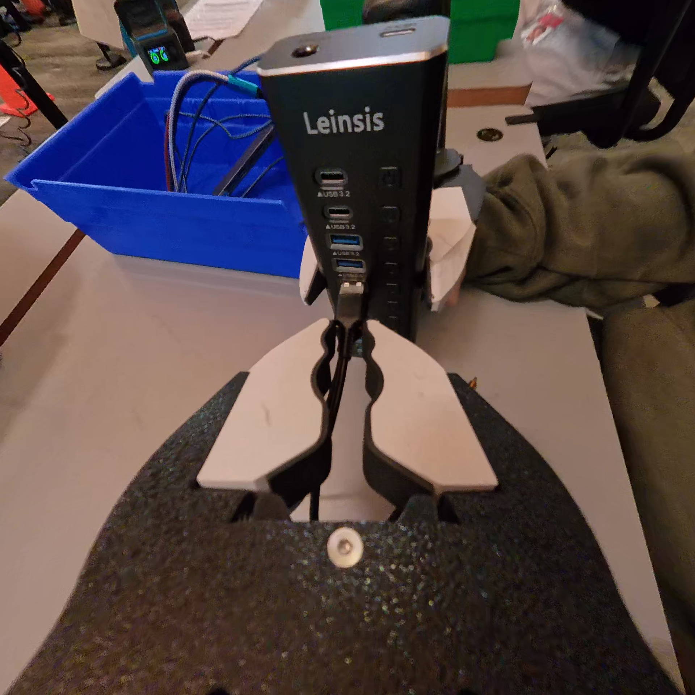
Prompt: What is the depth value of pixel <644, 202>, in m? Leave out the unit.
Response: 0.229

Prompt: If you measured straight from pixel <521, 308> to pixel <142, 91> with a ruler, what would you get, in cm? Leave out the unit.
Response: 51.9

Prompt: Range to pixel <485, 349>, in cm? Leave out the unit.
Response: 25.8

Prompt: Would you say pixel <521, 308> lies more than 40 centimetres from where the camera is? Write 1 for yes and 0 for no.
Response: 0

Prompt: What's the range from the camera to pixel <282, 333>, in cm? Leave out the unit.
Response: 28.6

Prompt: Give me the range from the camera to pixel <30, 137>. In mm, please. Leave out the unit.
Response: 2037

